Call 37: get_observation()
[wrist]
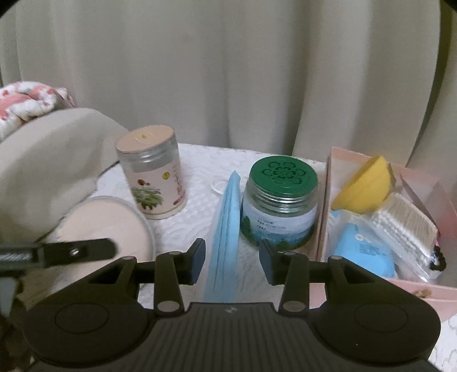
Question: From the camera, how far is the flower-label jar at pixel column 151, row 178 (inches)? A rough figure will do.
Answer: 9

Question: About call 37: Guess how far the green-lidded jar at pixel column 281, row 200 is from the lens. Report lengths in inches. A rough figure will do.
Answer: 7

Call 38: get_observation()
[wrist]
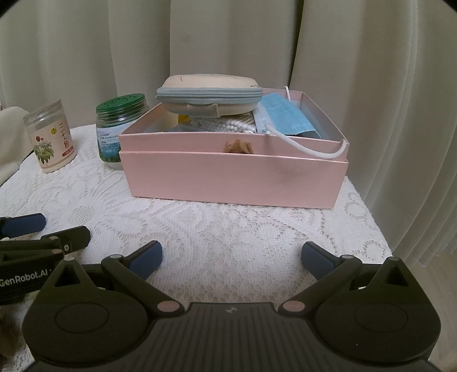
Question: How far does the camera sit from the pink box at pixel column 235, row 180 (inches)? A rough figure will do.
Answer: 6

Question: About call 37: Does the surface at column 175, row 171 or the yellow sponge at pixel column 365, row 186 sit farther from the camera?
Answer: surface at column 175, row 171

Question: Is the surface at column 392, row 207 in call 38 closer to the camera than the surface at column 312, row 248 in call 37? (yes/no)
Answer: No.

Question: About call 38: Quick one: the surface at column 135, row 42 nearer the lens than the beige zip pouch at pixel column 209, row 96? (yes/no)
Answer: No.

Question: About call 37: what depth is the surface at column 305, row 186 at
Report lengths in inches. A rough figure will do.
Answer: 7

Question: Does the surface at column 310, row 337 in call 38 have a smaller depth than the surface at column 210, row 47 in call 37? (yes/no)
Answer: Yes.

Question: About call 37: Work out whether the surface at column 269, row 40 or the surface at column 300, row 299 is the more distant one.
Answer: surface at column 269, row 40

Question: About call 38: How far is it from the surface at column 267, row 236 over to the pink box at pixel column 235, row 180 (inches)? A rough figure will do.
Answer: 2

